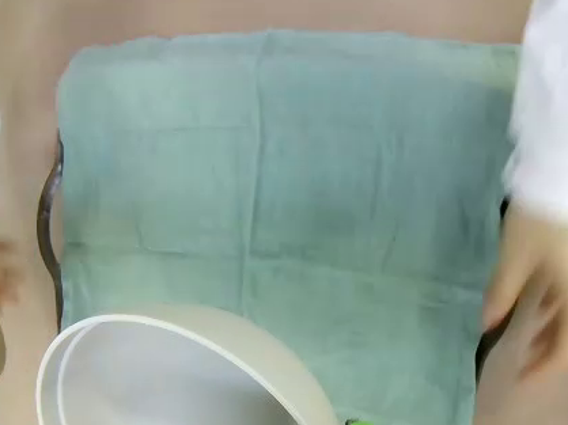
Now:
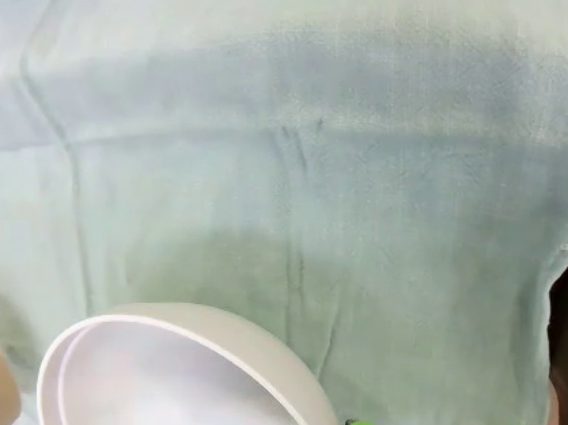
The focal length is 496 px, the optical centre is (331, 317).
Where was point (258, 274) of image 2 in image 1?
[361, 180]
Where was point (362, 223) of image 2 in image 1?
[415, 156]
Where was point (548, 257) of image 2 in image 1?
[494, 168]
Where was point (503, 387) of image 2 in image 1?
[477, 235]
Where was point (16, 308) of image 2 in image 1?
[182, 206]
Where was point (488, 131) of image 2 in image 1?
[471, 117]
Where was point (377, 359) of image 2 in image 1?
[416, 223]
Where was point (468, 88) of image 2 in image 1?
[464, 101]
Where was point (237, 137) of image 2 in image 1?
[362, 114]
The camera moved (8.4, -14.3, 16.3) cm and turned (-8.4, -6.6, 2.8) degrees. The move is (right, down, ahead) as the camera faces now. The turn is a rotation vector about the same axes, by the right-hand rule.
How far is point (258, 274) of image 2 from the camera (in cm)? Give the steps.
In image 1: (361, 180)
Lens distortion: small
With the camera's turn undone = (361, 180) rotated by (8.4, 6.6, -2.8) degrees = (413, 92)
Shift in y = 92 - 274 = -182 px
Pixels from centre = 92 - 317 = -225 px
Depth = (focal length * move down - pixels from centre * move ahead) / shift = (496 * (-14.3) - (-225) * 16.3) / (-182) = (-7092.8 - (-3667.5)) / (-182) = -3425.3 / (-182) = 18.8 cm
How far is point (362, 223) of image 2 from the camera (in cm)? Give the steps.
In image 1: (415, 156)
Lens distortion: too large to triangulate
Estimated depth ~ 15.9 cm
